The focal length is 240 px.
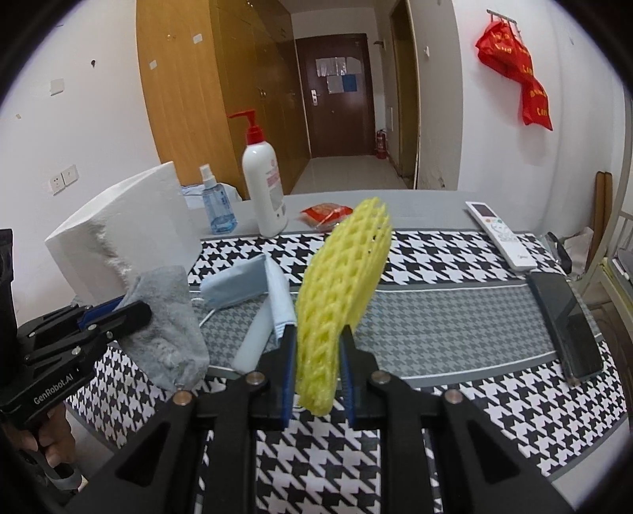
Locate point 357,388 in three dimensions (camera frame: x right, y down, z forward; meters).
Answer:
(0.014, 0.042, 0.077)

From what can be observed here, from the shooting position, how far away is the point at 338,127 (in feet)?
10.617

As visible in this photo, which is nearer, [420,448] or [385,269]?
[420,448]

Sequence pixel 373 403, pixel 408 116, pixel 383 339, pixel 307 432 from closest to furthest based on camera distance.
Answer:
pixel 373 403
pixel 307 432
pixel 383 339
pixel 408 116

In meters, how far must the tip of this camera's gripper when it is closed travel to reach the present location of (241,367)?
0.108

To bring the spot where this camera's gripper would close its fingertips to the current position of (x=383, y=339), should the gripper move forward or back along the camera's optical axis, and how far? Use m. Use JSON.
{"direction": "forward", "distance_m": 0.084}

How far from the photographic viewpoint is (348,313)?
109mm

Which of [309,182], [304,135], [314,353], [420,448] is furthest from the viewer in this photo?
[304,135]

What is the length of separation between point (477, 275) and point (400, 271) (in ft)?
0.342

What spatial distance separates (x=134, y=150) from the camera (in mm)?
1039

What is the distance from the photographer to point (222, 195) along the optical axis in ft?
1.260

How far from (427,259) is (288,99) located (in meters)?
2.860

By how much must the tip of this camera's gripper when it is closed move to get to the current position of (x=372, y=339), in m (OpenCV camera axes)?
(0.050, 0.029, 0.085)

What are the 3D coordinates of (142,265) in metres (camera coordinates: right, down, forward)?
(-0.207, -0.004, 0.233)

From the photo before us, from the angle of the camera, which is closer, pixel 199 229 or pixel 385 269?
pixel 385 269

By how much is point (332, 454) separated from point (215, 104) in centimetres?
153.1

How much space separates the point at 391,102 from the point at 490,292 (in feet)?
10.342

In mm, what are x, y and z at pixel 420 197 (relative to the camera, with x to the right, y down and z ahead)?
(205, -142, 435)

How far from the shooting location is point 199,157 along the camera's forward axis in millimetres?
1284

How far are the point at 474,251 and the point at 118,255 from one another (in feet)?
1.468

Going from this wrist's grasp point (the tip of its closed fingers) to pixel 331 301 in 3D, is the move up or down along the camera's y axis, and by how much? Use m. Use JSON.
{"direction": "up", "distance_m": 0.022}

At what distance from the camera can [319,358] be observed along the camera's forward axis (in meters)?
0.104

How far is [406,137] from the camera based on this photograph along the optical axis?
226.3 cm

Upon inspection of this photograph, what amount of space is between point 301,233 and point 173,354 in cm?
27.5

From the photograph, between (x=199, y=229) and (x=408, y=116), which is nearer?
(x=199, y=229)

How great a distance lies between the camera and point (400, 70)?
1766 mm

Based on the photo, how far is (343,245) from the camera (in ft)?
0.399
